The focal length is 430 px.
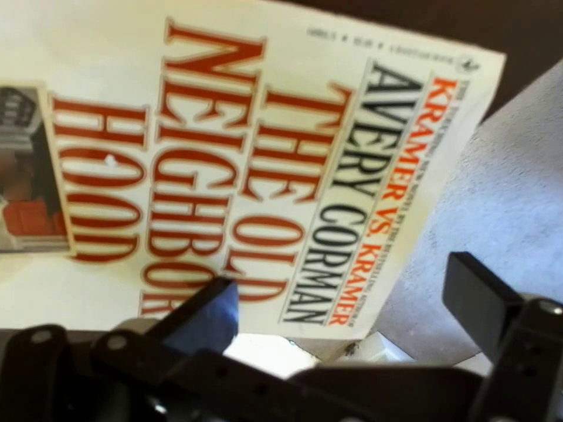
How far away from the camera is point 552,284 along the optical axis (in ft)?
4.96

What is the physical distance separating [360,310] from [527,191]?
4.239ft

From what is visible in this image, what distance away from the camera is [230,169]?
127 millimetres

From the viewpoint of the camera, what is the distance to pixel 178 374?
0.09 meters

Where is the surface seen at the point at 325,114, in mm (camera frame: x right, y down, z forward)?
(12, -27, 123)

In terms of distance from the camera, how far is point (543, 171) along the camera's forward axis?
1.24 metres

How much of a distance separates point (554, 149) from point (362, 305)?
1.26 meters

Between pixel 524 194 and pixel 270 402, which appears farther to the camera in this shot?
pixel 524 194

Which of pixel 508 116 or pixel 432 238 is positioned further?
pixel 432 238

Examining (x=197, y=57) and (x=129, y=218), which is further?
(x=129, y=218)

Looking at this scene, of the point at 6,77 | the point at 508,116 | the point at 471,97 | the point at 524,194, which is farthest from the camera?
the point at 524,194

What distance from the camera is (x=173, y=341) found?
10.5 centimetres

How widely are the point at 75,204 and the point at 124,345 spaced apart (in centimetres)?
4.9

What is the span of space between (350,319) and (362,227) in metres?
0.04

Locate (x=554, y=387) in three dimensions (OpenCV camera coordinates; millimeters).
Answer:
(51, 33, 84)

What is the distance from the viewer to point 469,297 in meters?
0.15

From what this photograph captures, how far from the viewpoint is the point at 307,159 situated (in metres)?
0.13

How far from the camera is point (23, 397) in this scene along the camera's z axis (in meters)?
0.08

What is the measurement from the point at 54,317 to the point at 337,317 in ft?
0.34

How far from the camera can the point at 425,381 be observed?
0.09 metres

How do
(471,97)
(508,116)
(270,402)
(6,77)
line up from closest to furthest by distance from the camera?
1. (270,402)
2. (6,77)
3. (471,97)
4. (508,116)

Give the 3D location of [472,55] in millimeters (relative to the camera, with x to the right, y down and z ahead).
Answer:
(52, -43, 122)

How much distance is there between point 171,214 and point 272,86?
0.05 m
